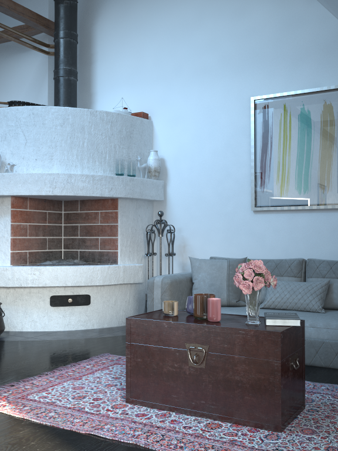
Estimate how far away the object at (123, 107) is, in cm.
588.4
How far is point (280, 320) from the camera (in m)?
2.816
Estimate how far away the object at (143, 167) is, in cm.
577.0
